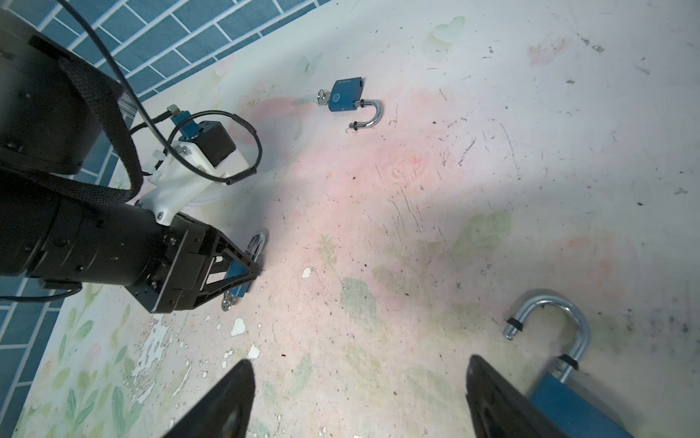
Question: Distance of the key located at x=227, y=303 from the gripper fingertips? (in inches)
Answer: 9.7 inches

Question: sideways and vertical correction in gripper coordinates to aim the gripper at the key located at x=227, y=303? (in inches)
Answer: 5.8 inches left, 4.5 inches down

